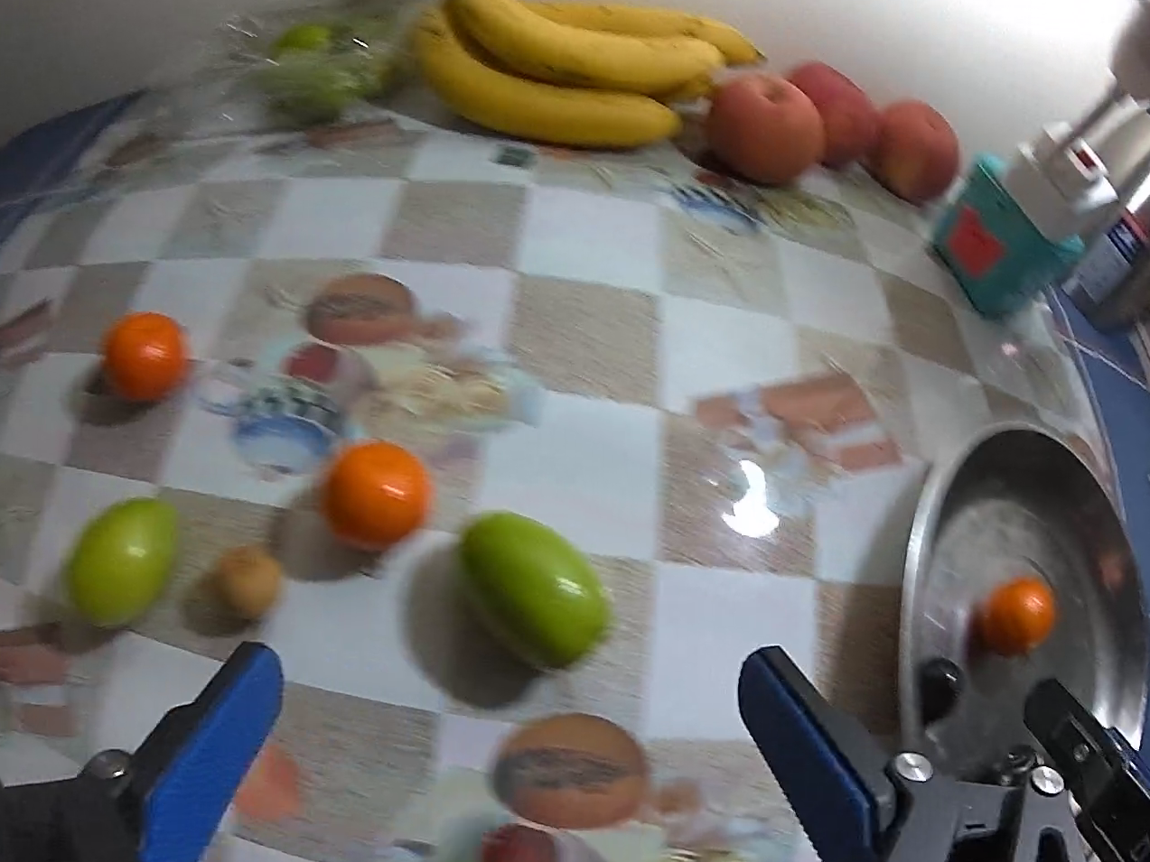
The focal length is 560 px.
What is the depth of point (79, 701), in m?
0.160
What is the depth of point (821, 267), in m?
0.244
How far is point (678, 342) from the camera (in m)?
0.222
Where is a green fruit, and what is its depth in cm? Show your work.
Position in the image: (533, 588)
Opposite edges: (469, 524), (595, 650)
Apparent size = sqrt((595 - 469)^2 + (650 - 524)^2) = 178 px
Actual size ≈ 5.3 cm
Depth = focal length * actual size / apparent size = 560 * 5.3 / 178 = 16.7 cm
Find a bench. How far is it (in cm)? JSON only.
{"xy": [587, 283], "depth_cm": 23.3}
